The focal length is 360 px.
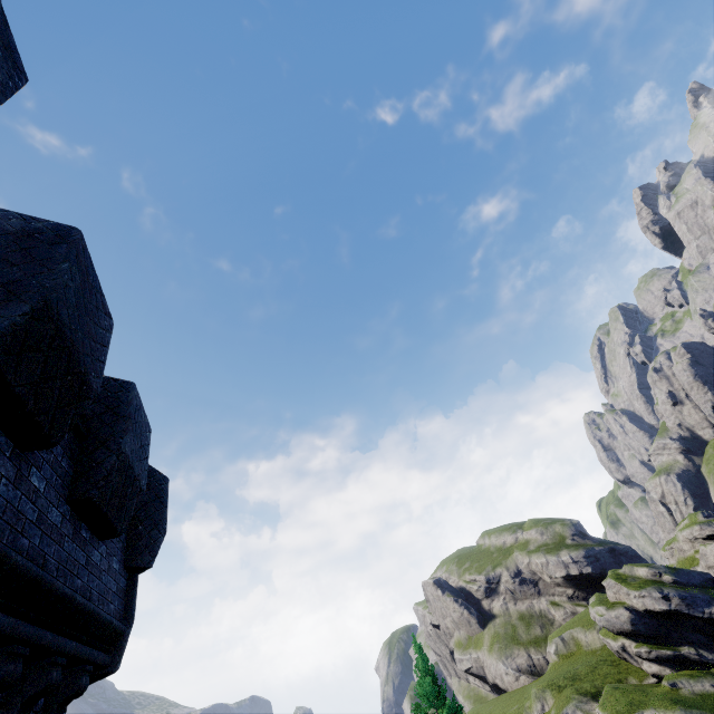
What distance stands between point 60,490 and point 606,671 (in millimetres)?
64029

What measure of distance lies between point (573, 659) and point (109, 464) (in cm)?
6867

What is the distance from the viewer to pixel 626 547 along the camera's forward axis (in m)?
65.4

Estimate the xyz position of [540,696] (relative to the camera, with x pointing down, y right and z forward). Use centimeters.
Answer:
(4347, 2349, 4569)

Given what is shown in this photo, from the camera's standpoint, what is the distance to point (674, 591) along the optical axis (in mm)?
39812

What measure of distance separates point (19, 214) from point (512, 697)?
75.4 metres

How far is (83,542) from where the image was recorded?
179 inches

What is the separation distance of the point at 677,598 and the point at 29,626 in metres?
57.7

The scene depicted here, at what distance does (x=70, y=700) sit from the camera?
454 cm

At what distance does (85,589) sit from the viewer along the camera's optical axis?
451 cm

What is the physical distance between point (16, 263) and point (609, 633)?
63.9 metres

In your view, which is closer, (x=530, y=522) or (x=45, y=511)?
(x=45, y=511)

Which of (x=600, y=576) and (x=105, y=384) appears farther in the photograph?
(x=600, y=576)

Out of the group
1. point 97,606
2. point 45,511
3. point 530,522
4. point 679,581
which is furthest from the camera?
point 530,522

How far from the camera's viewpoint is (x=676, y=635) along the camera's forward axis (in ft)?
129

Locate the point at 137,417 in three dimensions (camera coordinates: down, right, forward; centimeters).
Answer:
(93, -335, 546)

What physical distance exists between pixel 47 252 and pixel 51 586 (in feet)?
10.9

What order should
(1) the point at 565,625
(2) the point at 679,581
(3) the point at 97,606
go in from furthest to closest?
1. (1) the point at 565,625
2. (2) the point at 679,581
3. (3) the point at 97,606

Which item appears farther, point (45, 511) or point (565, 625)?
point (565, 625)

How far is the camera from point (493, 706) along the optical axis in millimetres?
52750

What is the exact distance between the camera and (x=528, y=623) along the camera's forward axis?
63312 mm

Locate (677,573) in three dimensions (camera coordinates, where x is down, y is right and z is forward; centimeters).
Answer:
(2560, 3785, 4212)

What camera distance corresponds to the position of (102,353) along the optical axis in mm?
4082
